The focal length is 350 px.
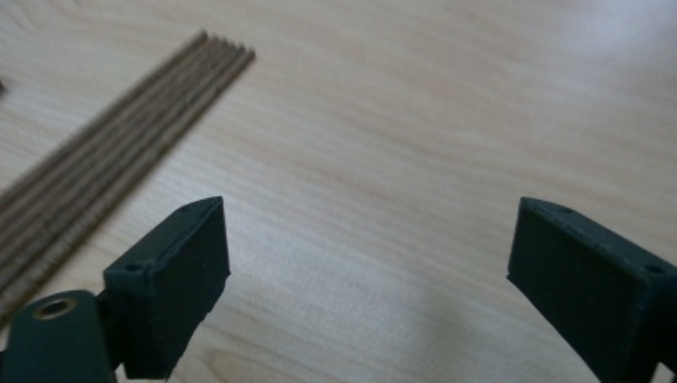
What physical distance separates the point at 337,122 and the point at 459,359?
0.346 feet

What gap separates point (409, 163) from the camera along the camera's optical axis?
0.150 metres

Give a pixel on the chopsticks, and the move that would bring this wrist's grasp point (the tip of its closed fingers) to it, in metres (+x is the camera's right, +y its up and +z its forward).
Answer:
[112,152], offset (-0.102, 0.023, 0.031)

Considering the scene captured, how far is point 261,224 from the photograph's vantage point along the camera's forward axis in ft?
0.438

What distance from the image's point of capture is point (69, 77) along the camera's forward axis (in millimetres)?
167

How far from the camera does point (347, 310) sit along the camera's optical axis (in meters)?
0.119

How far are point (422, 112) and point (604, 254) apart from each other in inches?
4.33

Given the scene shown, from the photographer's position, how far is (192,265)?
73mm

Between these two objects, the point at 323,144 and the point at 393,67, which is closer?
the point at 323,144

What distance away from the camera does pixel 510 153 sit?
0.155m

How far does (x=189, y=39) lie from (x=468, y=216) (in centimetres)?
16.7

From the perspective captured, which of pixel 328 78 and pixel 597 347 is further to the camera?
pixel 328 78

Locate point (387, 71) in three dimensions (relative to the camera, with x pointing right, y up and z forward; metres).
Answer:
(0.025, 0.061, 0.177)

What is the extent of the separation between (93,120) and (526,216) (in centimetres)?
17.4

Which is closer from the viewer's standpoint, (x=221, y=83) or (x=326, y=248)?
(x=326, y=248)

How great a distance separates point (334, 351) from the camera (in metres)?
0.113

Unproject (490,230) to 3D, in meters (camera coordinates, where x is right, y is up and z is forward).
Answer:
(0.060, -0.015, 0.135)

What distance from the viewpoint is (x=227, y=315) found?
0.382 feet
